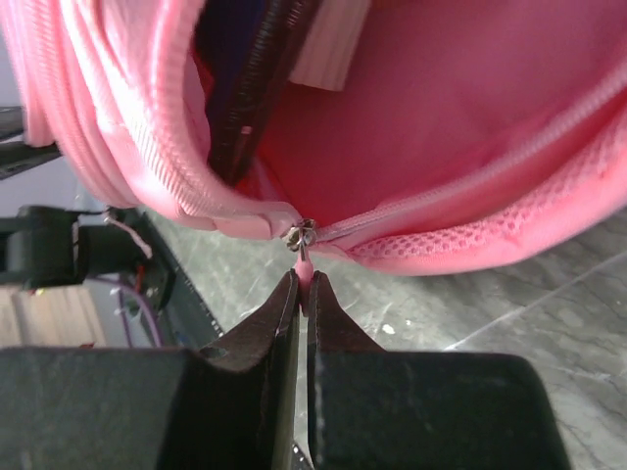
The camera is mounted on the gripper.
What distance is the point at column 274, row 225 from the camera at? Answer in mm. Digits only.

119

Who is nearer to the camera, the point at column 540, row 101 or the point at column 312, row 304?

point at column 312, row 304

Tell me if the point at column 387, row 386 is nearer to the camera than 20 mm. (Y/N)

N

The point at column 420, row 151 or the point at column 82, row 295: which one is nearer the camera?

point at column 420, row 151

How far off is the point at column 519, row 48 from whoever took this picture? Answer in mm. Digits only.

155

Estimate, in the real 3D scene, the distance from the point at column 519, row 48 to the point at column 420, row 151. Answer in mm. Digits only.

56

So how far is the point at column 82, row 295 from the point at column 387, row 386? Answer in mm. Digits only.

746

